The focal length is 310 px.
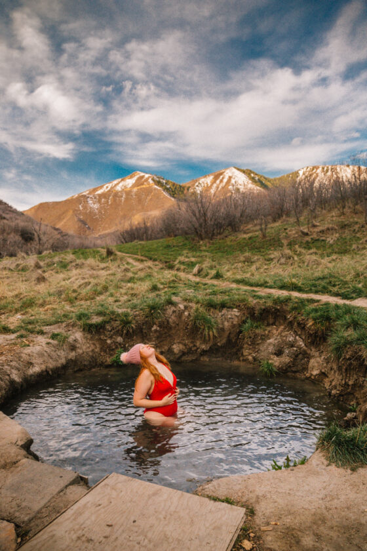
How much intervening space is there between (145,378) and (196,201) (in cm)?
2639

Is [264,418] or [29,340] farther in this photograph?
[29,340]

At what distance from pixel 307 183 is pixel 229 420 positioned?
110 ft

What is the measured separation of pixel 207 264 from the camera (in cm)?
2048

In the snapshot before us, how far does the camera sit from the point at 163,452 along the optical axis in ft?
15.0

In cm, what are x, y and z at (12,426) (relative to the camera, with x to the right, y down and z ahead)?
(-231, 204, 424)

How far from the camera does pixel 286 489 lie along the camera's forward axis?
3283mm

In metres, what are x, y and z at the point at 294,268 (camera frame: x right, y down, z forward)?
(5.94, -0.37, 16.75)

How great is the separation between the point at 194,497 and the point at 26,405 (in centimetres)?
474

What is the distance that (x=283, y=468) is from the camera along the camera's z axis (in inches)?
159

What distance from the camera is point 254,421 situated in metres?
5.57

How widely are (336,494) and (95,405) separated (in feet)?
15.1

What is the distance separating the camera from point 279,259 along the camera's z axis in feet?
64.5

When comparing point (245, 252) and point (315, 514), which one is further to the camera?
point (245, 252)

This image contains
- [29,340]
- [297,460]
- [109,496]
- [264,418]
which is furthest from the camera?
[29,340]

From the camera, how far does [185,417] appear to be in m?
5.65

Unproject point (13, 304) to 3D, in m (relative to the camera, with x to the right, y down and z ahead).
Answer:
(-6.27, 1.05, 11.56)

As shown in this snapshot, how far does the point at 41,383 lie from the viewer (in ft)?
24.2

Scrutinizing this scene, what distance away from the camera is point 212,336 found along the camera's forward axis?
365 inches

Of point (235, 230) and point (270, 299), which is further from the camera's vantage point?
point (235, 230)

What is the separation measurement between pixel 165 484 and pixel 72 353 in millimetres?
5461

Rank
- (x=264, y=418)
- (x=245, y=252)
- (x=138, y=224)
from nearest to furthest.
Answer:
(x=264, y=418) < (x=245, y=252) < (x=138, y=224)

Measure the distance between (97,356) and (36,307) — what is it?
12.6 ft
